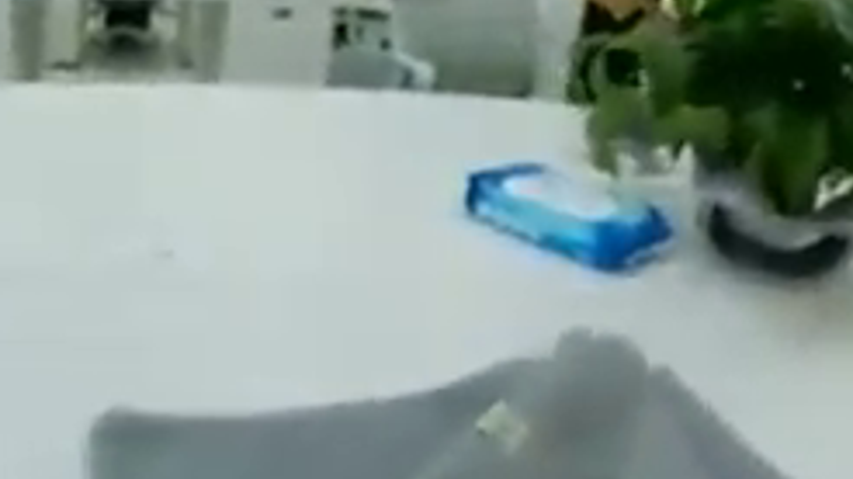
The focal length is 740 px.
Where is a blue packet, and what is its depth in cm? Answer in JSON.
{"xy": [546, 206], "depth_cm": 61.5}
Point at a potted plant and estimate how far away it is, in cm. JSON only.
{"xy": [799, 88], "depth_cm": 52.9}
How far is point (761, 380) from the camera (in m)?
0.438
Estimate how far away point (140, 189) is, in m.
0.623
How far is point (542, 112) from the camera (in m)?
1.166
